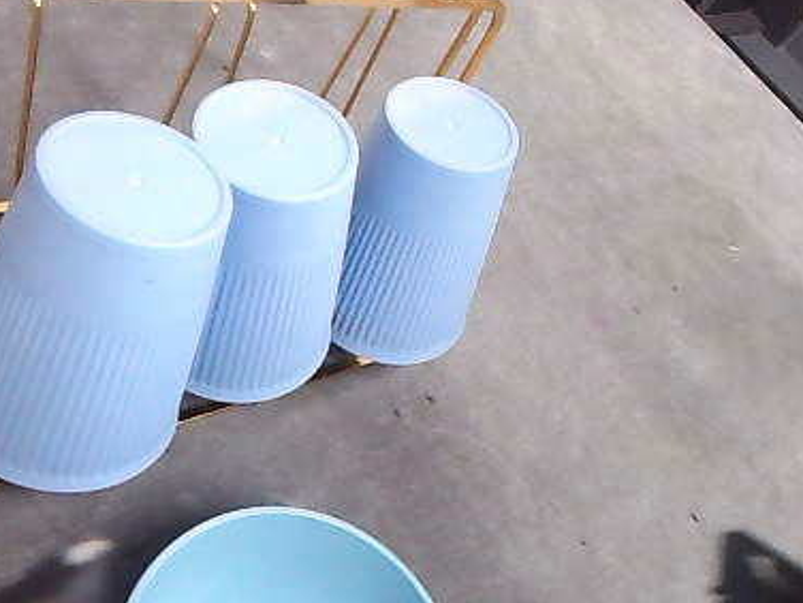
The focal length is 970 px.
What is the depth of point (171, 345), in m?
0.30
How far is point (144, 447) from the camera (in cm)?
33.4
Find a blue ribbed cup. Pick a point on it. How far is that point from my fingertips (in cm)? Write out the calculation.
Where the fingertips would meet: pixel (421, 566), depth ≈ 12.3 cm
Blue ribbed cup: pixel (63, 364), depth ≈ 29.1 cm
Ahead = object depth − fingertip depth = 29.1 − 12.3 = 16.8 cm
Right of the fingertips ≈ -10.6 cm
Down from the fingertips ≈ -2.0 cm
Distance = √(ahead² + right² + down²) = √(16.8² + (-10.6)² + (-2.0)²) = 20.0 cm
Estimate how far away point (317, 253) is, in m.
0.34
